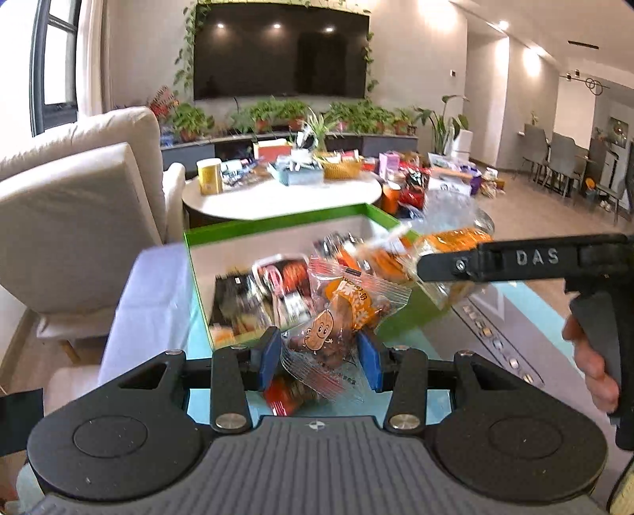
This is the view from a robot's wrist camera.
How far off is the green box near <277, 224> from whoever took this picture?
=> 409 mm
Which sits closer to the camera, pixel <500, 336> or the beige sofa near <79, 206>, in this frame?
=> pixel <500, 336>
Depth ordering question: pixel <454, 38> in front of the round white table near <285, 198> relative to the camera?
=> no
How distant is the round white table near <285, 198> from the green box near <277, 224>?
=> 557 mm
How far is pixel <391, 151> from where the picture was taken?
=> 2721 mm
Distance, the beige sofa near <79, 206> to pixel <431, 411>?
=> 652 mm
